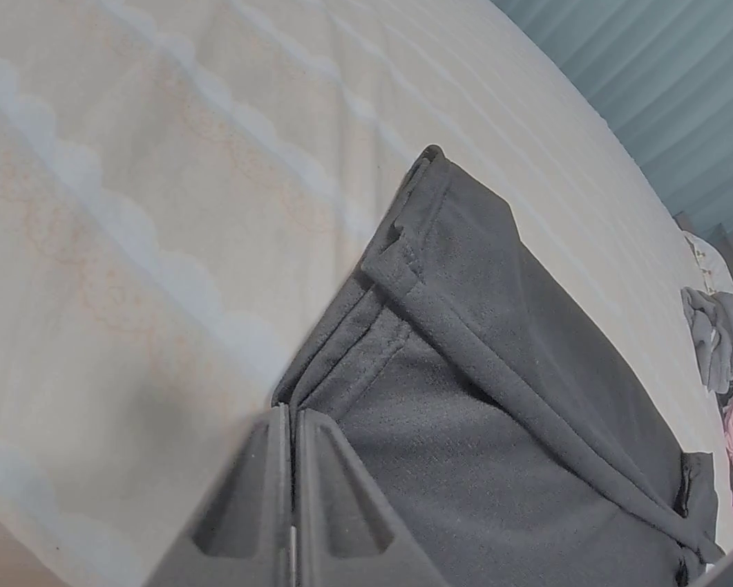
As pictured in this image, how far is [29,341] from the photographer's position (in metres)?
0.07

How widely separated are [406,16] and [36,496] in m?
0.47

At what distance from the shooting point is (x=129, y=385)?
0.272 feet

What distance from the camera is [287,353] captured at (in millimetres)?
114

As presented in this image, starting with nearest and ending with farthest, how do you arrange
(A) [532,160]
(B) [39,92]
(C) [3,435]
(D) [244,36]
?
(C) [3,435] < (B) [39,92] < (D) [244,36] < (A) [532,160]

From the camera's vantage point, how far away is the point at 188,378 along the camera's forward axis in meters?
0.09

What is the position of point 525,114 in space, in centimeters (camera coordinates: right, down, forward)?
(20.6, -21.2, 40.3)

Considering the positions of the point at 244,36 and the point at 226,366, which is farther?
the point at 244,36

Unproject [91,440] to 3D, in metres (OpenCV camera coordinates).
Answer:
(-0.068, 0.041, 0.073)

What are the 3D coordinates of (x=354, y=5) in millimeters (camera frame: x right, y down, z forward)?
(0, -260, 265)

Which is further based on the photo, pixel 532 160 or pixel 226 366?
pixel 532 160

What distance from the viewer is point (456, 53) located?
1.170 ft

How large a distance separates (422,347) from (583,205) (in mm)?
348

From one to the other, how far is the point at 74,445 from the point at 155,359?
0.105ft

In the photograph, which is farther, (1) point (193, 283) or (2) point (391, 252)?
(2) point (391, 252)

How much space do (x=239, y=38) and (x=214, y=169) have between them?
0.10m

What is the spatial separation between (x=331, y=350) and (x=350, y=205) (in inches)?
2.72

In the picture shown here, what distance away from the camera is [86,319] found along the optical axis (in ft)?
0.26

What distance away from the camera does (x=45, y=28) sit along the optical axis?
3.49 inches

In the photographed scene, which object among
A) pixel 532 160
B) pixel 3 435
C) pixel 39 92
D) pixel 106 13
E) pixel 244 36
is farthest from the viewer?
pixel 532 160

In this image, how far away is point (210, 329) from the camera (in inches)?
4.01

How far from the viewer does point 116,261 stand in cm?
9.0

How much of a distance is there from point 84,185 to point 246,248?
5.9 centimetres
